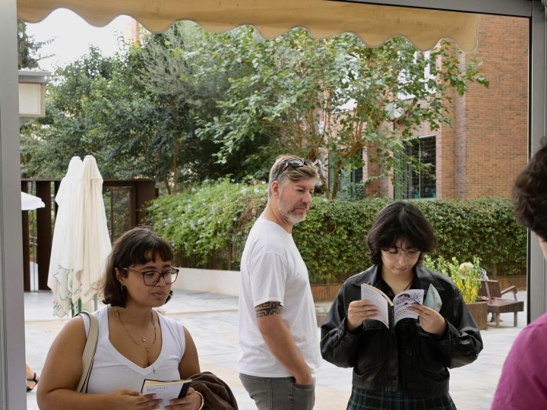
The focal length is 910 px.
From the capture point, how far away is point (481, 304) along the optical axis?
14.9 metres

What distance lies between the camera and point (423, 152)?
21741mm

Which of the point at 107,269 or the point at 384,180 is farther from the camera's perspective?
the point at 384,180

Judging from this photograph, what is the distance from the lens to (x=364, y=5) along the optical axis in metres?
3.91

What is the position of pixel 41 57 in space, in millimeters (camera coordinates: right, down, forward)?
(-7493, -4745, 29310)

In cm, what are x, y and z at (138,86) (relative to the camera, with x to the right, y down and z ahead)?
(-379, -329, 2558)

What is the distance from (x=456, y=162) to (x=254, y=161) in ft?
15.3

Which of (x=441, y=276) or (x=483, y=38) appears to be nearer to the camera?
(x=441, y=276)

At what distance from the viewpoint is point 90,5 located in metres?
3.35

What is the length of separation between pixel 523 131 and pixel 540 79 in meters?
0.32

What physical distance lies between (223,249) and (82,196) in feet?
39.7

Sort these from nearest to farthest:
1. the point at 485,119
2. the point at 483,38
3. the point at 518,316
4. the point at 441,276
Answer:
1. the point at 441,276
2. the point at 483,38
3. the point at 518,316
4. the point at 485,119

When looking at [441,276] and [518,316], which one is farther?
[518,316]

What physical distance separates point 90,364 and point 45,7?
1284 millimetres

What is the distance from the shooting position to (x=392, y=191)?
850 inches

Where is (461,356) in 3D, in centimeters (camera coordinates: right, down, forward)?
(71, 58, 355)

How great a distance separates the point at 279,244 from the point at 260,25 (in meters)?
0.90

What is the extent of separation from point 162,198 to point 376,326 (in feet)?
64.3

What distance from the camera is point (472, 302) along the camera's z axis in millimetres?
15128

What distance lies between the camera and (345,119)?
19.5m

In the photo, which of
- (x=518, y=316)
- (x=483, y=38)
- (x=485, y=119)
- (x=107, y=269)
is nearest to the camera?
(x=107, y=269)

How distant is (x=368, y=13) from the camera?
3.94m

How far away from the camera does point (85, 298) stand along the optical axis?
8.65 m
